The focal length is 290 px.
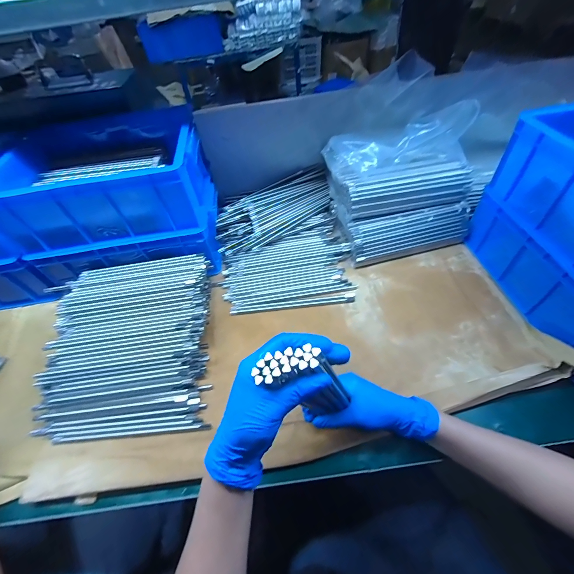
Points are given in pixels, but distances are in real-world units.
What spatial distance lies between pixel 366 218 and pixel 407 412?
35.8 centimetres

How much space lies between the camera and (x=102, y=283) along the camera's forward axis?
52.4 centimetres

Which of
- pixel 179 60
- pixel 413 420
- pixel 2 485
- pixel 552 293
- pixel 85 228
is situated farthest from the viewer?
pixel 179 60

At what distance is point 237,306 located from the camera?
556 mm

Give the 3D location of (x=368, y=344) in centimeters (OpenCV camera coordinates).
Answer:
(13.8, 9.8, 48.9)

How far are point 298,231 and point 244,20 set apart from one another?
80.68 inches

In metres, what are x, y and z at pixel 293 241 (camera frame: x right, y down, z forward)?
(0.013, -0.100, 0.631)

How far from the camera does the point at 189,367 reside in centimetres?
46.5

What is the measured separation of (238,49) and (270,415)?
2.28 meters

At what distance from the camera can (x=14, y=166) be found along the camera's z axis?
0.52 metres

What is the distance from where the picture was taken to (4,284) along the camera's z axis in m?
0.58

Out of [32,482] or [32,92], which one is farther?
[32,92]

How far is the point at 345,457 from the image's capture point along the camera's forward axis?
391mm

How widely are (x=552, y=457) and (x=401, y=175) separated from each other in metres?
0.49

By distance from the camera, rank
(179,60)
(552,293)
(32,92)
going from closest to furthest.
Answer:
(552,293) → (32,92) → (179,60)

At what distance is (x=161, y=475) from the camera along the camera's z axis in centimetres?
39.2

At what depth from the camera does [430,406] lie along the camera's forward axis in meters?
0.36

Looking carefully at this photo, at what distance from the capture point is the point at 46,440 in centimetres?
43.0

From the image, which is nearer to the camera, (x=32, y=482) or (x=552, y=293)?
(x=32, y=482)

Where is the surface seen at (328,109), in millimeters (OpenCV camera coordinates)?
(92, -388, 629)

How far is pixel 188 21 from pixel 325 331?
218.0 cm

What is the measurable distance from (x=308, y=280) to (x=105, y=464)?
0.43m
